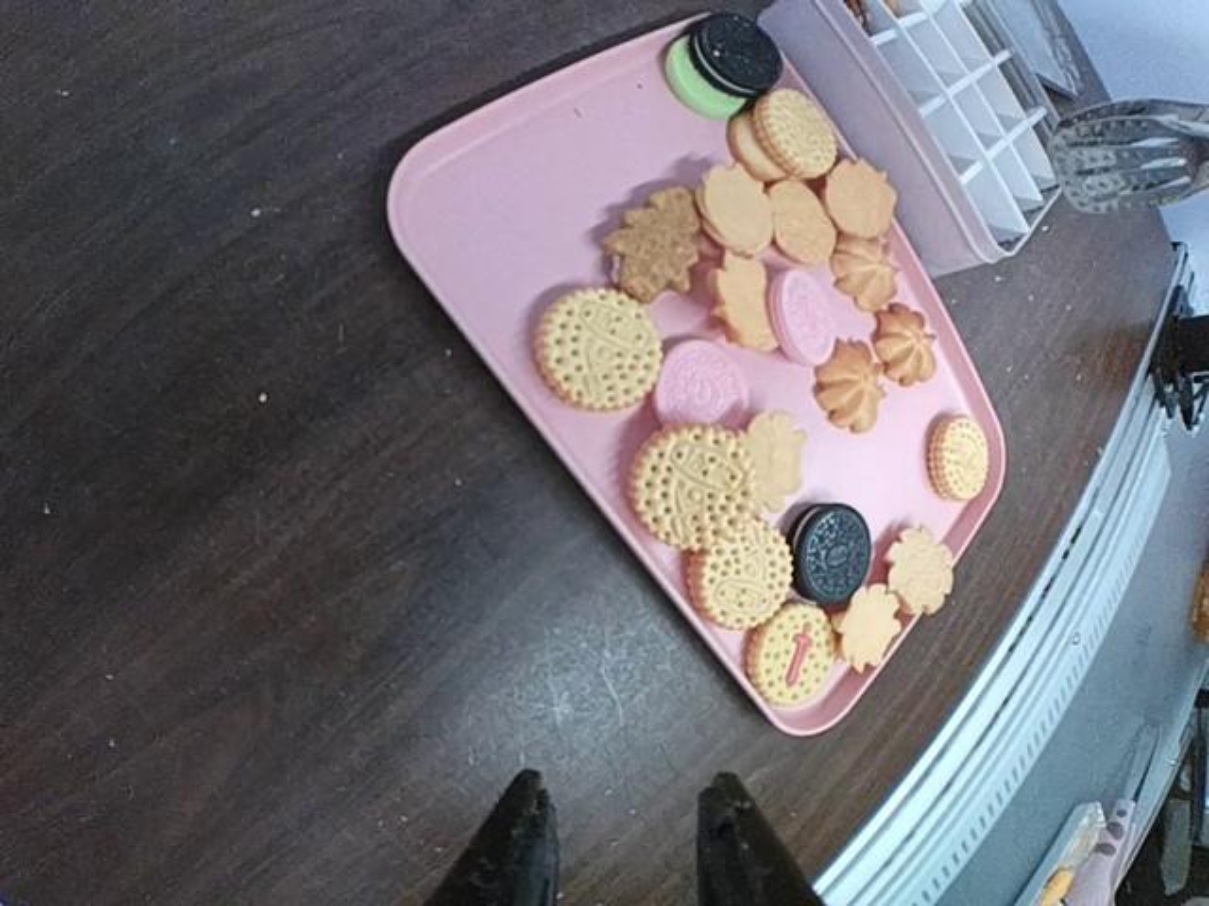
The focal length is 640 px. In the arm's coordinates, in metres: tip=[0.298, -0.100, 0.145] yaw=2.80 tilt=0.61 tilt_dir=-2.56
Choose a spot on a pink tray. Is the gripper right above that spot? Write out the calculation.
Pink tray: at (505, 199)
Where the gripper would land: (477, 634)
Offset right in the image ≈ 0.005 m
Offset up in the image ≈ 0.163 m
Image right, in the arm's axes = (cos(yaw), sin(yaw)) = (cos(2.80), sin(2.80)) = (-0.942, 0.335)
Image up, in the arm's axes = (-sin(yaw), cos(yaw)) = (-0.335, -0.942)
Move = offset right × image right + offset up × image up = 0.005 × (-0.942, 0.335) + 0.163 × (-0.335, -0.942) = (-0.059, -0.152) m
Goal = tip + move = (0.298, -0.100) + (-0.059, -0.152) = (0.239, -0.252) m
Distance to move = √((-0.059)² + (-0.152)²) = 0.163 m
Lined up (within 0.02 m)? 0.163 ≥ 0.02, so no
